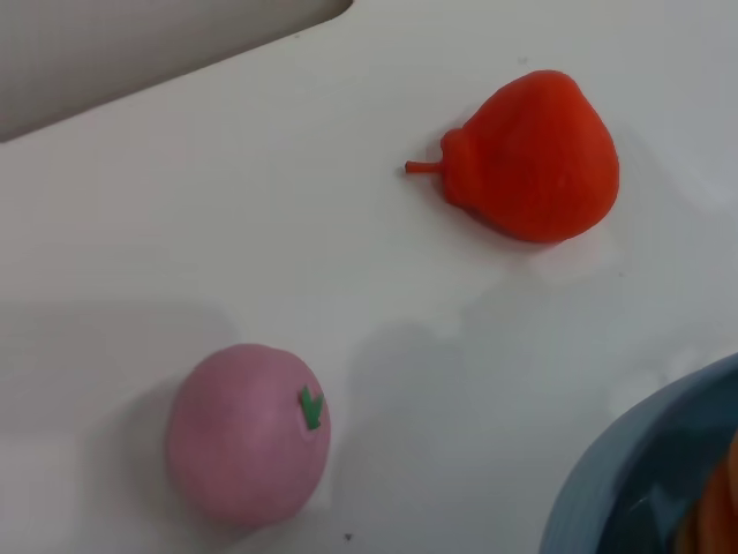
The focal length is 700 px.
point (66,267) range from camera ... 29.2 centimetres
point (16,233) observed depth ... 29.4 centimetres
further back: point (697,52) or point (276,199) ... point (697,52)
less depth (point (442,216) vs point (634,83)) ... point (442,216)
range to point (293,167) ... 34.5 centimetres
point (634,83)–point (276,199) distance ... 25.2 centimetres
